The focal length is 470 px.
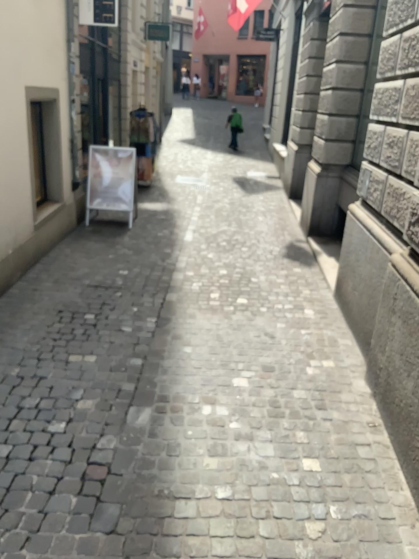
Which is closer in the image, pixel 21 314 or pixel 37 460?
pixel 37 460

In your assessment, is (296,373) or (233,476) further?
(296,373)

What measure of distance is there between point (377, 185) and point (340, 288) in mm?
1269

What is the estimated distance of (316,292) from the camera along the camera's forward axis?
14.9ft

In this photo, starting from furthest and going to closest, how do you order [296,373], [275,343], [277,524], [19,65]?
[19,65] → [275,343] → [296,373] → [277,524]

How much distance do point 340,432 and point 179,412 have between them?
0.91m

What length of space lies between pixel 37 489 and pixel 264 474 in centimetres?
105

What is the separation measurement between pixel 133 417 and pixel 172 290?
1.98 meters

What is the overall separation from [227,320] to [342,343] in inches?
36.9

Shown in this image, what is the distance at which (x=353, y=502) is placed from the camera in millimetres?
2135

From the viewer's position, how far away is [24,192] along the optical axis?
4.53 metres

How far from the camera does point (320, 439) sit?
2.54 metres

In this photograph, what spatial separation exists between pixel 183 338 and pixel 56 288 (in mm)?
1501

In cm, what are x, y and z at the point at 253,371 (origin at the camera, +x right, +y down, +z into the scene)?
(30, 66, 320)

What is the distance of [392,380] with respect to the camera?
8.91ft

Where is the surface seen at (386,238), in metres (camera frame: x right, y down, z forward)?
(1.18, -0.24, 3.14)

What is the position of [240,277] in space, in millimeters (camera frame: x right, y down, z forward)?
(323, 41, 4848)

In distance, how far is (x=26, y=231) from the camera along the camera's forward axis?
4633 mm

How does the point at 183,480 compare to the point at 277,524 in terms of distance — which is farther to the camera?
the point at 183,480

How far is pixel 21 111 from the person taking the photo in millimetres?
4395

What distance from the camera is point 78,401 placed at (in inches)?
108

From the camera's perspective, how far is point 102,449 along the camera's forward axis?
238cm

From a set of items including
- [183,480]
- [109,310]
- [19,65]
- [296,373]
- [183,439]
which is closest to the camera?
[183,480]
